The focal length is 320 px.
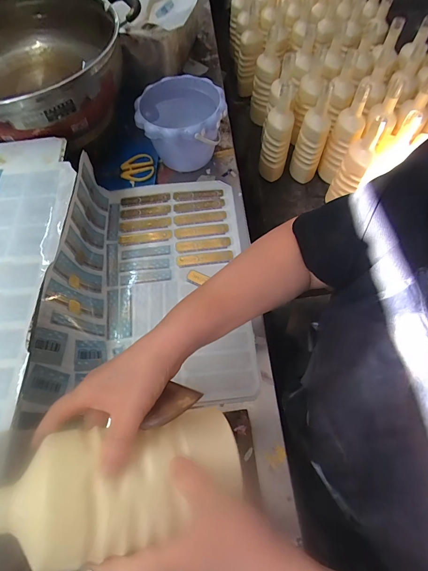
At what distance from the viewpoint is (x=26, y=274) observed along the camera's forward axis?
1.277 ft

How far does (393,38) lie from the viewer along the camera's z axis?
90.9 centimetres

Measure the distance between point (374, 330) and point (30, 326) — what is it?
0.355 meters

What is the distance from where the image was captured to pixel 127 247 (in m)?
0.551

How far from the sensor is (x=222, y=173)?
61.8 cm

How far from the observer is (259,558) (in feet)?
0.830

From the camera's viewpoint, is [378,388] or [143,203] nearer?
[378,388]

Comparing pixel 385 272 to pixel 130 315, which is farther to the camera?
pixel 130 315

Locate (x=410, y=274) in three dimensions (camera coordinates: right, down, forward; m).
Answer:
(0.153, -0.009, 0.248)

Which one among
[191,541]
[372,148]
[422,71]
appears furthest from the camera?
[422,71]

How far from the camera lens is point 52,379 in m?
0.407

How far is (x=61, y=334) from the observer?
0.428 m

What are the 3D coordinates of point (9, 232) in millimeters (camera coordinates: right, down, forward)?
(-267, -69, 416)

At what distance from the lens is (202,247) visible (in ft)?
1.779

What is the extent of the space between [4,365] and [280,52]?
3.893 ft

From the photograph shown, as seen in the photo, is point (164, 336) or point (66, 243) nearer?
point (164, 336)

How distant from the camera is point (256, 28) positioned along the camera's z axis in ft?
3.210

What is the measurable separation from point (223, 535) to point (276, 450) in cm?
16.4

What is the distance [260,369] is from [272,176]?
647 mm

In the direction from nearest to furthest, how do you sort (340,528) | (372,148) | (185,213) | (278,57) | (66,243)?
1. (340,528)
2. (66,243)
3. (185,213)
4. (372,148)
5. (278,57)

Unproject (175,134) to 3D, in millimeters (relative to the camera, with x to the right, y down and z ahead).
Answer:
(-62, -243, 513)

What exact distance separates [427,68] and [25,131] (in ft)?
3.387

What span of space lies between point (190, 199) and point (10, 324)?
0.360m
